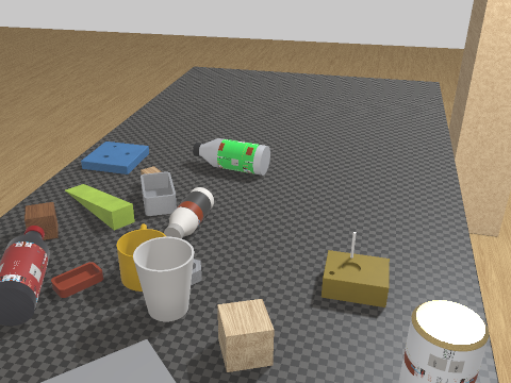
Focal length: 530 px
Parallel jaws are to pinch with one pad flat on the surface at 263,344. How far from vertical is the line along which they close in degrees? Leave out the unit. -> 90
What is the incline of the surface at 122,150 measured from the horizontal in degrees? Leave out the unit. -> 0
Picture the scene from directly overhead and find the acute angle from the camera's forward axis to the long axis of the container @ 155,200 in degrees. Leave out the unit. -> 15
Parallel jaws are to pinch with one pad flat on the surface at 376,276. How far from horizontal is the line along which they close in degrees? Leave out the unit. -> 90
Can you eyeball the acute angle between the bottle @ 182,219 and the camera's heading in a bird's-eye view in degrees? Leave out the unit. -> 16
